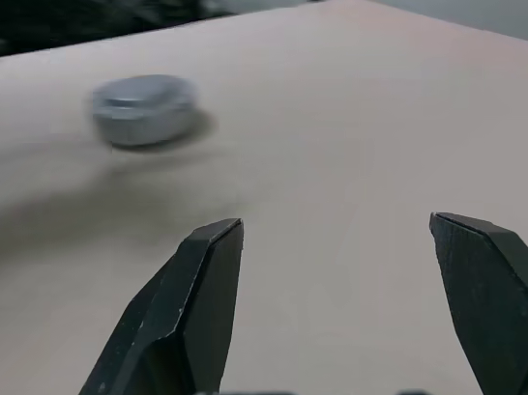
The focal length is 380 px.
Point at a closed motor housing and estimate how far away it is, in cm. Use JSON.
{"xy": [144, 110], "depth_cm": 30.8}
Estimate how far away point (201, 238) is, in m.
0.08
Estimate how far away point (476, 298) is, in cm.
7.9
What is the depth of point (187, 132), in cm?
33.3
